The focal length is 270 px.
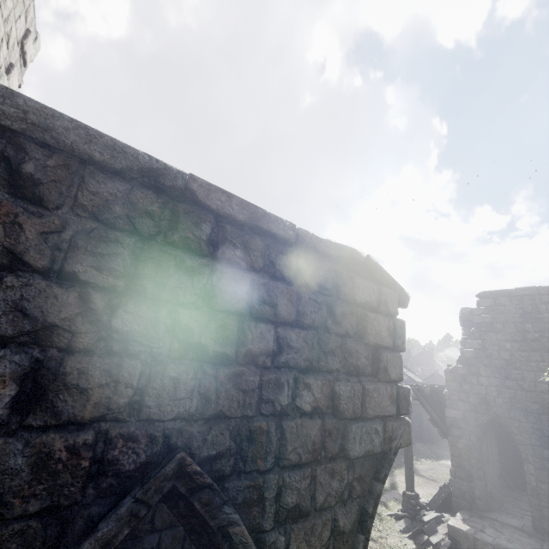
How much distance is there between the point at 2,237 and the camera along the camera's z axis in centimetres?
156

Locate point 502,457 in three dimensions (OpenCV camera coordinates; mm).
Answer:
(12834, 10321, 15469)

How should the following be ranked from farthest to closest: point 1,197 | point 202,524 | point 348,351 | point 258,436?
1. point 348,351
2. point 258,436
3. point 202,524
4. point 1,197

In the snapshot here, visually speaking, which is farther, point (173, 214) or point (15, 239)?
point (173, 214)

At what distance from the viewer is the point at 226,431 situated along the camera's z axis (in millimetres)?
2158

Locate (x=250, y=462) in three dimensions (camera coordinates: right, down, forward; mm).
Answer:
(-199, 1531, 2232)

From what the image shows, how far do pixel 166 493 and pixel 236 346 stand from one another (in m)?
1.10

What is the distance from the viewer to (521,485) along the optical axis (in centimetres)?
1488

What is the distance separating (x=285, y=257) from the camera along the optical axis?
2.86 m

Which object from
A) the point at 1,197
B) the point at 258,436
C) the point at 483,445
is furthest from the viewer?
the point at 483,445

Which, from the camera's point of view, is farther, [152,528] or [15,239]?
[152,528]

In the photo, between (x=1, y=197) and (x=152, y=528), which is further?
(x=152, y=528)

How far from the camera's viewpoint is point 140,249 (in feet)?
6.56

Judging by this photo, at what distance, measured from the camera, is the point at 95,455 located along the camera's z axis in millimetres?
1644

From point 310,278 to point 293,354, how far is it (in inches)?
33.3

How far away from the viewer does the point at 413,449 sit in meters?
27.7

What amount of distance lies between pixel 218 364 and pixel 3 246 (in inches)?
60.9

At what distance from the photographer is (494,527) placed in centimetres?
1088

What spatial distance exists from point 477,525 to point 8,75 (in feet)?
64.2

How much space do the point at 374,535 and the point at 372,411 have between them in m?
11.4

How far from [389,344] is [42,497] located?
3565 mm

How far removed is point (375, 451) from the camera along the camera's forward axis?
3.13 meters

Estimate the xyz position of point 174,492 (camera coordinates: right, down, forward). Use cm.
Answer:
(-68, 150, 188)
